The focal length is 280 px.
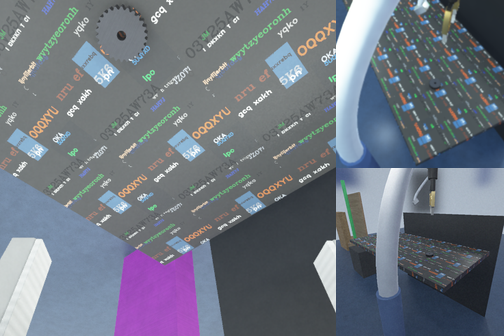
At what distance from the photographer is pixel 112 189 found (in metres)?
0.429

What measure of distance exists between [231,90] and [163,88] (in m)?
0.079

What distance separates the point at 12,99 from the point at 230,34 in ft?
0.860

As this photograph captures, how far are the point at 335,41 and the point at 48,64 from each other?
0.311 m

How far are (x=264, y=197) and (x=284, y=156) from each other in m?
0.077

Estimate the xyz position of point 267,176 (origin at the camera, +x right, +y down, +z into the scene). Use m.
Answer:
(0.144, 0.013, 0.417)

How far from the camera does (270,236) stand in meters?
0.640

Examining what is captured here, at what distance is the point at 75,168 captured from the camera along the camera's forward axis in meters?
0.403

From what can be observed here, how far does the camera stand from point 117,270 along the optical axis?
6.111ft

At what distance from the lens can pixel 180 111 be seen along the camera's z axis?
1.153 feet

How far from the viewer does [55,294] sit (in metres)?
2.040

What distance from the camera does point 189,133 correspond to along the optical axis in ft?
1.216

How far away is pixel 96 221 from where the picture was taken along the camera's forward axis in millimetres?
472

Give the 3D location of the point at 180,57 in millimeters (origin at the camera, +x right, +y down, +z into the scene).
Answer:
(13, -121, 311)

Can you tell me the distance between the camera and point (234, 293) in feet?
2.038

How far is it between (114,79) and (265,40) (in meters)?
0.169

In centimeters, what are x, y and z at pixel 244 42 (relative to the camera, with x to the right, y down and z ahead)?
(8.1, -13.4, 30.3)

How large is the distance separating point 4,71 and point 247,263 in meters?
0.583
